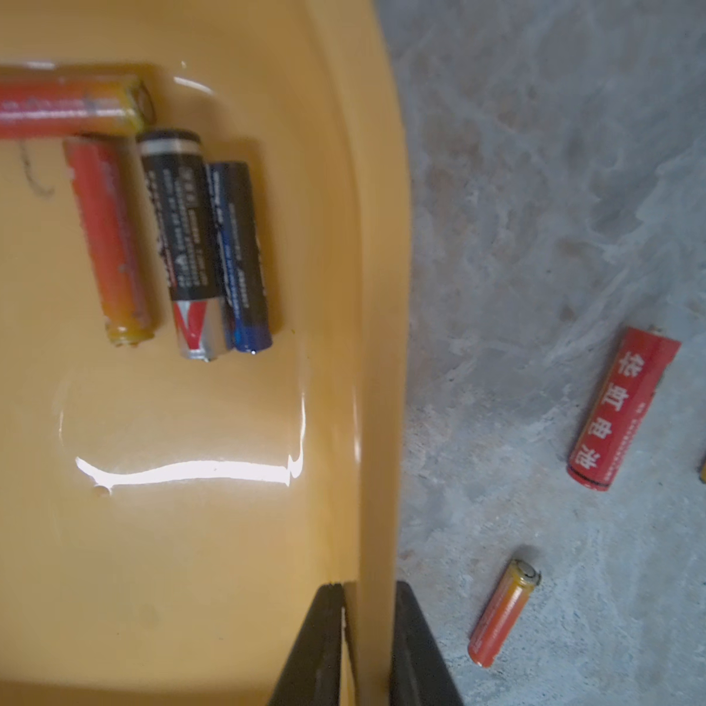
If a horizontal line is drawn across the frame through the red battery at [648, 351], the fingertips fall below it.
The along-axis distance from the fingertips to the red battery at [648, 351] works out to 44 mm.
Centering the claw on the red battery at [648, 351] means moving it 83 mm to the right and 42 mm up.
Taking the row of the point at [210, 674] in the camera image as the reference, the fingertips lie above it.
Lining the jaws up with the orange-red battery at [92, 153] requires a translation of 66 mm to the left and 90 mm up.
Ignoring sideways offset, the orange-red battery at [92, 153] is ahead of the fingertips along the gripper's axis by 44 mm.
